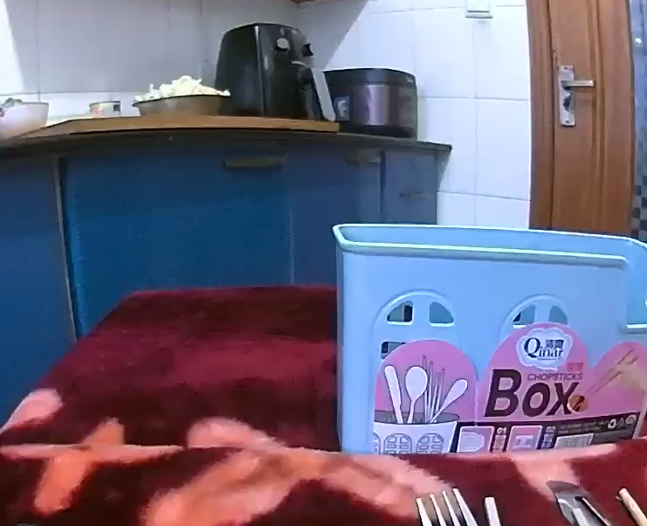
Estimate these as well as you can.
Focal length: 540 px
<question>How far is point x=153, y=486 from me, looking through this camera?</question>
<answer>0.219 m.</answer>
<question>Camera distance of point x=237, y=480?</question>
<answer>0.227 m.</answer>
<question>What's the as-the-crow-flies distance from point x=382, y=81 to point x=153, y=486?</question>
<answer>1.389 m.</answer>
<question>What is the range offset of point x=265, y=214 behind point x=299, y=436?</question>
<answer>0.652 m.</answer>
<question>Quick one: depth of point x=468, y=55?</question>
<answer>1.528 m.</answer>
